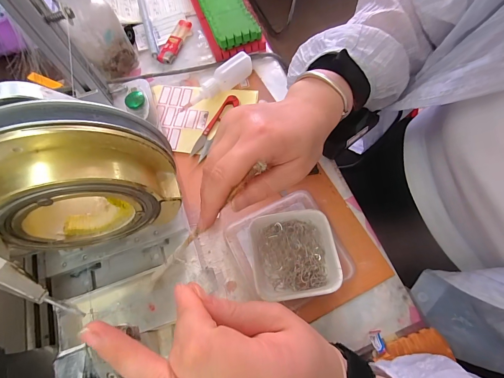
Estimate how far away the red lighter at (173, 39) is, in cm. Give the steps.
Edge pixels: (189, 21), (161, 63)
Actual span ≈ 7.7 cm
Span in pixels = √((189 − 161)² + (63 − 21)²) = 50 px
Focal length ≈ 280 px
Depth = focal length × actual span ÷ span in pixels = 280 × 7.7 ÷ 50 = 43.1 cm
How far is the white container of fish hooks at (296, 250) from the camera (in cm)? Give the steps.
Edge pixels: (251, 266), (337, 252)
Actual span ≈ 8.8 cm
Span in pixels = √((337 − 251)² + (266 − 252)²) = 87 px
Depth = focal length × actual span ÷ span in pixels = 280 × 8.8 ÷ 87 = 28.3 cm
